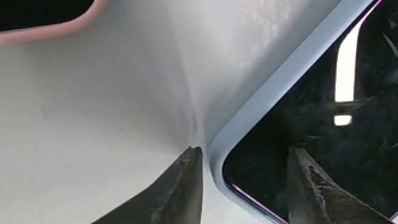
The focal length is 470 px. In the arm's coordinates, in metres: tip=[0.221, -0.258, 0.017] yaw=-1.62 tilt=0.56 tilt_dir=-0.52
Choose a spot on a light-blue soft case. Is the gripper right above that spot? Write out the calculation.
Light-blue soft case: pixel (318, 40)
Going straight down, the gripper lands at: (243, 160)
Error right in the picture ≈ 0.025 m
Error up in the picture ≈ 0.036 m
Picture right, in the arm's axes = (cos(yaw), sin(yaw)) = (cos(-1.62), sin(-1.62)) = (-0.049, -0.999)
Picture up, in the arm's axes = (-sin(yaw), cos(yaw)) = (0.999, -0.049)
Move = error right × picture right + error up × picture up = 0.025 × (-0.049, -0.999) + 0.036 × (0.999, -0.049) = (0.035, -0.027) m
Target = tip + move = (0.221, -0.258) + (0.035, -0.027) = (0.256, -0.285) m
Distance to move = √(0.035² + (-0.027)²) = 0.044 m
Lined up (within 0.02 m)? 0.044 ≥ 0.02, so no
